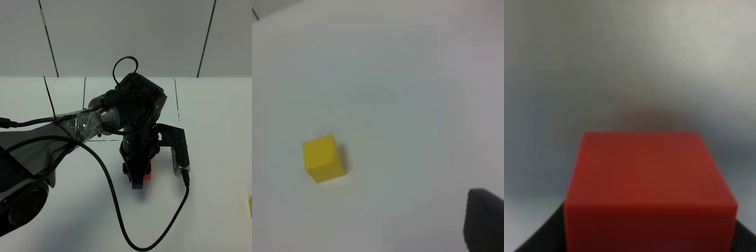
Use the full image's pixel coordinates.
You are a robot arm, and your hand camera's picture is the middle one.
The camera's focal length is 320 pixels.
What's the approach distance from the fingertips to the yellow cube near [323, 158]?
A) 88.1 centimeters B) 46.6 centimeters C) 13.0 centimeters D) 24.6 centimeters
D
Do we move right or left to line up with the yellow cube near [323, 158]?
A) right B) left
B
